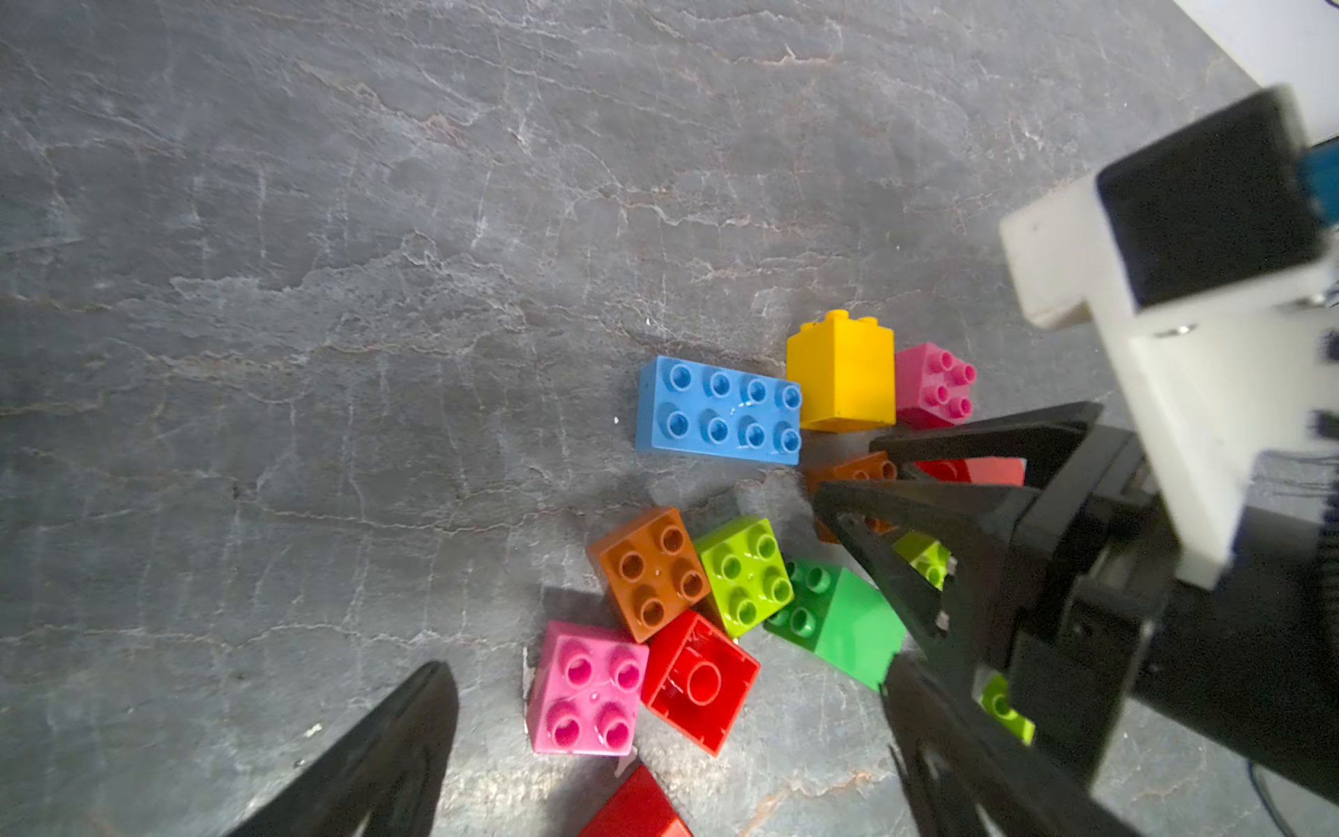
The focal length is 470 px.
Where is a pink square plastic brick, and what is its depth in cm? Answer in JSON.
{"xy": [593, 664], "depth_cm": 14.4}
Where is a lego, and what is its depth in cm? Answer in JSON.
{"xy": [713, 411], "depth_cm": 17.4}
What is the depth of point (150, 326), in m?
0.130
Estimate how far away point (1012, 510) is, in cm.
12.7
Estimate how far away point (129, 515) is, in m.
0.125
